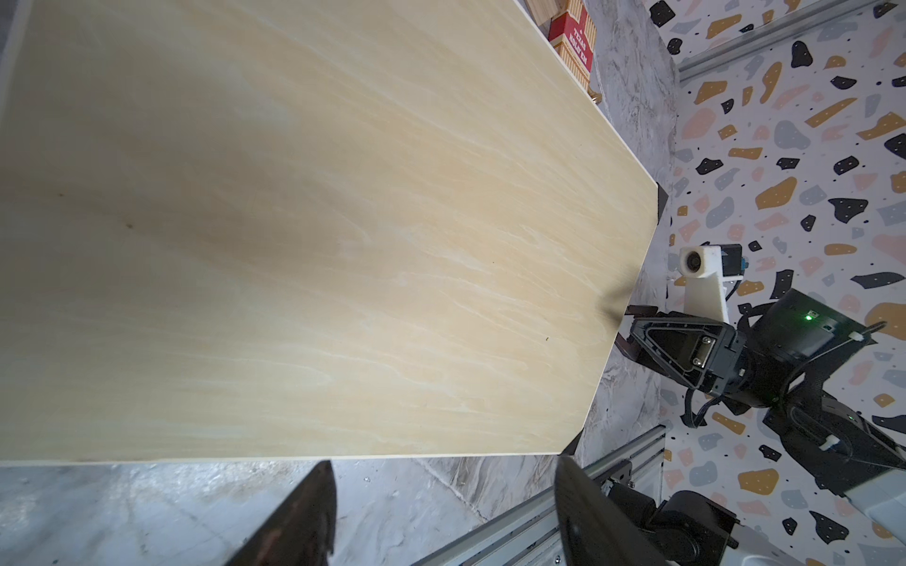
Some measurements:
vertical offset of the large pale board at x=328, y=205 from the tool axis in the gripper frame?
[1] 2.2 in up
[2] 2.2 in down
[1]
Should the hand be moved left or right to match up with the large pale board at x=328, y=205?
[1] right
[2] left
[2]
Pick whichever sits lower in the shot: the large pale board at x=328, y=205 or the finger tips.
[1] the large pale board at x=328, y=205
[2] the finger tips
[2]
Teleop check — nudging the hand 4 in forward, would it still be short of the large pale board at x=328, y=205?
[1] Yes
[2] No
[2]
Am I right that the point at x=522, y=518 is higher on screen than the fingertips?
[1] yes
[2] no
[2]
